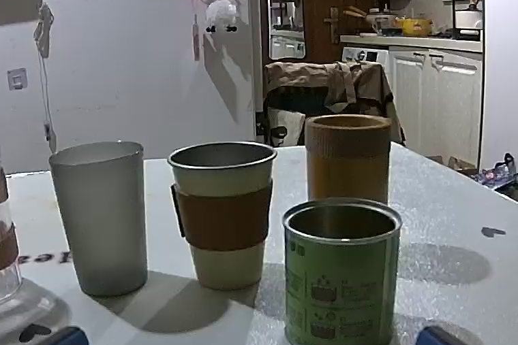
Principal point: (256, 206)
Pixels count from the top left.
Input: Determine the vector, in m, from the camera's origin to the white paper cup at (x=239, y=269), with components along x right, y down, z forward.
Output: (-0.014, 0.049, 0.389)
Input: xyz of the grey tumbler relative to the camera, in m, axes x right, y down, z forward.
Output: (-0.117, -0.018, 0.355)
